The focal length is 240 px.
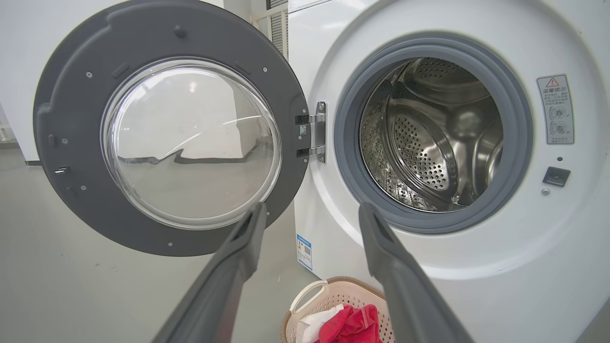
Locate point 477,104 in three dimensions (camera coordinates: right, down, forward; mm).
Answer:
(433, -164, 572)

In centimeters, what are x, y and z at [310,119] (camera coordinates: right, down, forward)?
(1.4, -10.8, 50.6)

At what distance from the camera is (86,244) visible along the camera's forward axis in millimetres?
811

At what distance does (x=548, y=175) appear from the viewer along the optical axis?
0.273 meters

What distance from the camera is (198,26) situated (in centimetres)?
35.3

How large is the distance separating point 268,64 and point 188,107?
15.8cm

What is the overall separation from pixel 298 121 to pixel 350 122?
11.1cm

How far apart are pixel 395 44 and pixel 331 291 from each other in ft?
1.657

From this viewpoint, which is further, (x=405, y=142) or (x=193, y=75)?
(x=405, y=142)

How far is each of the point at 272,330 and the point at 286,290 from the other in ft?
0.400

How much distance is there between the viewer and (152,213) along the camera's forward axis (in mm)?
352

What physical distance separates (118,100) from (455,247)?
570 millimetres

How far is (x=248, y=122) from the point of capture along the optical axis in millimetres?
393

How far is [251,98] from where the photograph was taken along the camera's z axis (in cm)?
38.8

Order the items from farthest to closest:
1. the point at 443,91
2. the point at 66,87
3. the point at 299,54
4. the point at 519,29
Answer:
the point at 443,91, the point at 299,54, the point at 66,87, the point at 519,29

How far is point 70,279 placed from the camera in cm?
69.4

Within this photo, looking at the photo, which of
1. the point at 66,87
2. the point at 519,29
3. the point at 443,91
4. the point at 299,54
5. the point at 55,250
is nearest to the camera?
the point at 519,29

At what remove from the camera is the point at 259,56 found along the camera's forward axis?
0.407m

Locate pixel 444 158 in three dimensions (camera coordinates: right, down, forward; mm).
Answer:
(413, -33, 681)

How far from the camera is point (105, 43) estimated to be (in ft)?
1.018

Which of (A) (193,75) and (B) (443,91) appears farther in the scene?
(B) (443,91)

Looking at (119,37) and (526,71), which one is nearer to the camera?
(526,71)

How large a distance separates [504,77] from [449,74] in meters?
0.338
